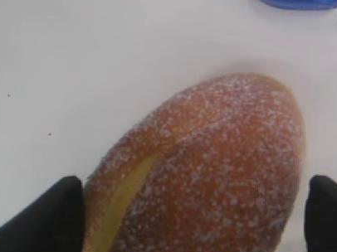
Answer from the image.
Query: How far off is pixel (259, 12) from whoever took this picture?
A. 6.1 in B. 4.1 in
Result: A
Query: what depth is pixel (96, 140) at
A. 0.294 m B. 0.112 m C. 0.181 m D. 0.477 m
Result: C
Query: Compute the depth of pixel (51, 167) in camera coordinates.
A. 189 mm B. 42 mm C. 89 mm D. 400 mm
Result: A
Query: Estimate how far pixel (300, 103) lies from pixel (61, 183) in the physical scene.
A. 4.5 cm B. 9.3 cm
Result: B
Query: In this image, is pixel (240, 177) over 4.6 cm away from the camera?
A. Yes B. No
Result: A
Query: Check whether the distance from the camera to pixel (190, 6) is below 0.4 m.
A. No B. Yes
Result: B
